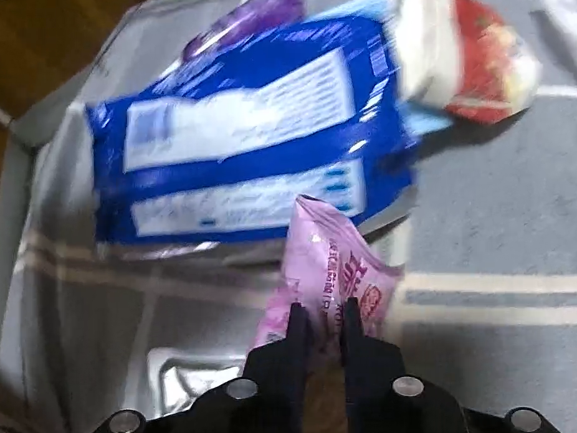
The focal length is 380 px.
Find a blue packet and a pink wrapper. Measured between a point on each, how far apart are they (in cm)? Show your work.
Blue packet: at (209, 156), depth: about 16.7 cm
Pink wrapper: at (330, 265), depth: about 12.4 cm
Offset across the image: about 7.0 cm
Depth offset = 16.7 - 12.4 = 4.3 cm
Distance = sqrt(offset across the image^2 + depth offset^2) = sqrt(7.0^2 + 4.3^2) = 8.2 cm
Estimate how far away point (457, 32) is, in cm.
16.0
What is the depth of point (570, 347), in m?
0.141
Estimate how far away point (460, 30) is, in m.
0.162
